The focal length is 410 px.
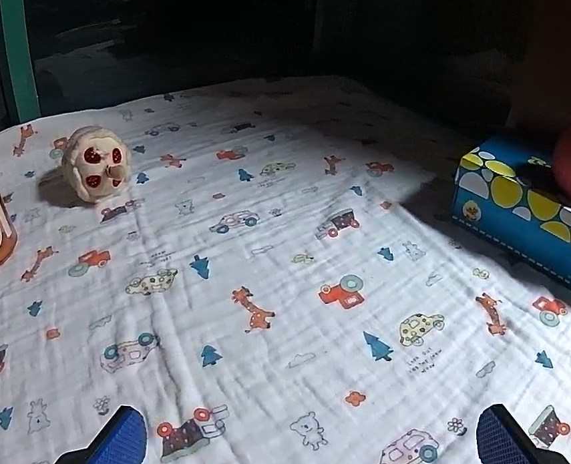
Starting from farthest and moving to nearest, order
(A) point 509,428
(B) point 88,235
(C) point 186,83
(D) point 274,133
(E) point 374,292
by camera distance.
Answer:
(C) point 186,83 > (D) point 274,133 > (B) point 88,235 > (E) point 374,292 > (A) point 509,428

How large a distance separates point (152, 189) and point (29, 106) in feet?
0.887

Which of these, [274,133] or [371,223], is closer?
[371,223]

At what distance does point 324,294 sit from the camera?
0.347 m

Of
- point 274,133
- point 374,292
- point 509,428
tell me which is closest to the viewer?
point 509,428

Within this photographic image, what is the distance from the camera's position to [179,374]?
277mm

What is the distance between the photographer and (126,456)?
0.303 feet

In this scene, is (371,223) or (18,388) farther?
(371,223)

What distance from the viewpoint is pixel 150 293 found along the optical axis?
0.342m

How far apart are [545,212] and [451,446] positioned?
0.244m

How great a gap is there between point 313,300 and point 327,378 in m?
0.078

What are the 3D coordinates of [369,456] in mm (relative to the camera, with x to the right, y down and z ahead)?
(53, 142, 231)

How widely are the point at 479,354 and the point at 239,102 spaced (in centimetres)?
56.4

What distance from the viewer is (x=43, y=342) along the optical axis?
0.293 m

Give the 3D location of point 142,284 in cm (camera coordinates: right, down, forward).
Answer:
(-12.8, 4.4, 35.1)

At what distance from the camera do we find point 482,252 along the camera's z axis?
0.399 metres

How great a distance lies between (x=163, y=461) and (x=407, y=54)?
0.782m

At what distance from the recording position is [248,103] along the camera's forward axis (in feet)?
2.280

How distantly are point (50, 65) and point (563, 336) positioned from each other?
0.734m

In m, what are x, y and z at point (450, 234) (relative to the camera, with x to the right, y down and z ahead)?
(0.179, -0.001, 0.424)

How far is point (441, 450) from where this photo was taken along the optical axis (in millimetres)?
231

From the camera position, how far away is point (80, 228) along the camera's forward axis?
0.415 metres
